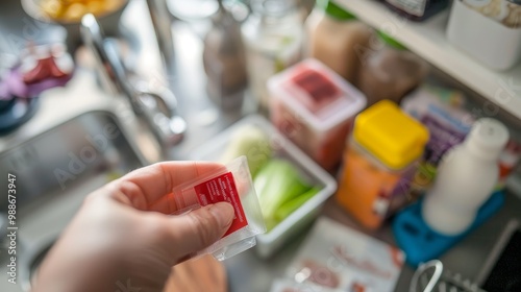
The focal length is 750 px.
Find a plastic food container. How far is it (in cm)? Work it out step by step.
Location: (298, 162)
Endpoints: (234, 124), (309, 222)
Size in the image = √((309 - 234)² + (222 - 124)²) = 123 px
Real size ≈ 15.8 cm
Depth = focal length · real size / size in the image = 750 · 15.8 / 123 = 96.3 cm
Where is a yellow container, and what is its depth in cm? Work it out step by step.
Location: (379, 163)
Endpoints: (361, 222), (397, 106)
Size in the image = √((397 - 361)² + (222 - 106)²) = 121 px
Real size ≈ 14.5 cm
Depth = focal length · real size / size in the image = 750 · 14.5 / 121 = 89.9 cm
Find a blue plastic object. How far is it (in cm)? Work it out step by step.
Location: (429, 238)
Endpoints: (398, 243), (502, 204)
Size in the image = √((502 - 398)² + (243 - 204)²) = 111 px
Real size ≈ 13.8 cm
Depth = focal length · real size / size in the image = 750 · 13.8 / 111 = 93.2 cm
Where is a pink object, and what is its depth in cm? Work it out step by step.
Location: (315, 110)
Endpoints: (292, 67), (340, 160)
Size in the image = √((340 - 292)² + (160 - 67)²) = 105 px
Real size ≈ 13.5 cm
Depth = focal length · real size / size in the image = 750 · 13.5 / 105 = 96.4 cm
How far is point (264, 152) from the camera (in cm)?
98.5
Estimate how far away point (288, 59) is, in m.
1.008
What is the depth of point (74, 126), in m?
1.047
